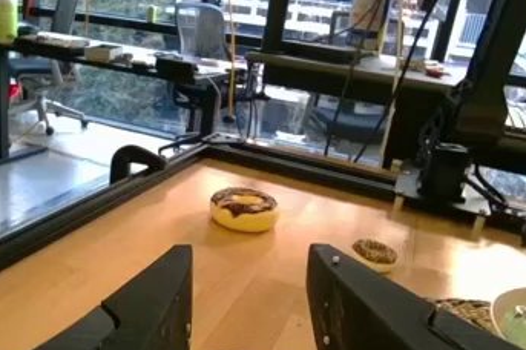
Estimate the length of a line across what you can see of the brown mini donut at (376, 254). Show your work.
Real size ≈ 4.6 cm
Opposite edges: (353, 244), (393, 264)
Size in pixels = √((393 - 353)² + (264 - 244)²) = 45 px
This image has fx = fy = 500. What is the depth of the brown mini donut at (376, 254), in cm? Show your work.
Depth = focal length × real size / size in pixels = 500 × 4.6 / 45 = 51.1 cm
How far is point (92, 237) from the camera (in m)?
0.523
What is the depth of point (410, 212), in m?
0.697
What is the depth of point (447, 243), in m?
0.615
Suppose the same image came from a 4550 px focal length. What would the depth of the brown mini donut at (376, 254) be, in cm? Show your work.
Depth = focal length × real size / size in pixels = 4550 × 4.6 / 45 = 465.1 cm
